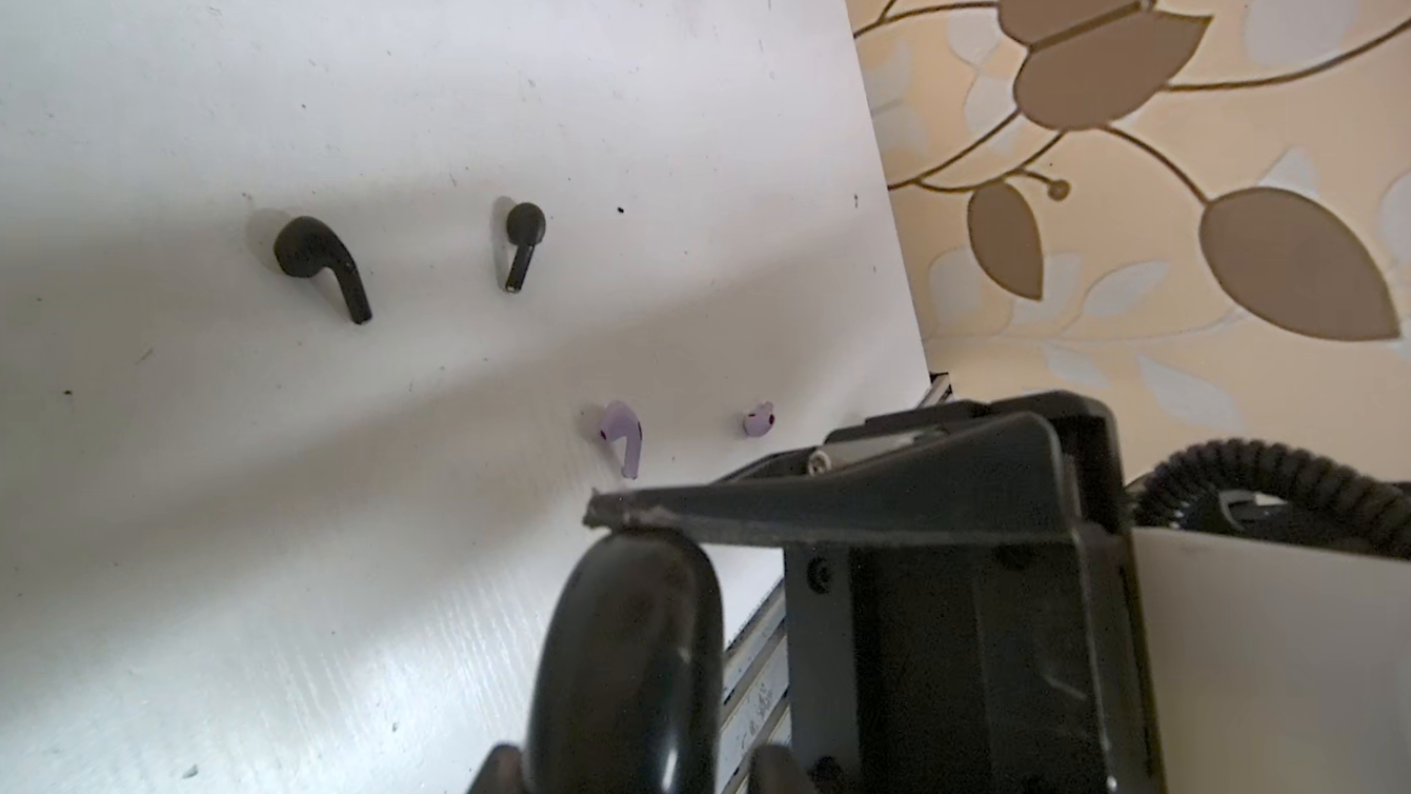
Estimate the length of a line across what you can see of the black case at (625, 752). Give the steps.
True size ≈ 2.1 cm
Endpoints: (524, 743), (713, 761)
Apparent size = √((713 - 524)² + (761 - 743)²) = 190 px
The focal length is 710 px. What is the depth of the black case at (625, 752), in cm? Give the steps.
Distance = focal length × true size / apparent size = 710 × 2.1 / 190 = 7.8 cm
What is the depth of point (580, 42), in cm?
31.9
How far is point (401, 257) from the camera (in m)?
0.23
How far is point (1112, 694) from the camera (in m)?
0.12
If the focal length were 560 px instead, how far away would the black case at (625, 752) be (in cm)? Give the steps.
Distance = focal length × true size / apparent size = 560 × 2.1 / 190 = 6.2 cm
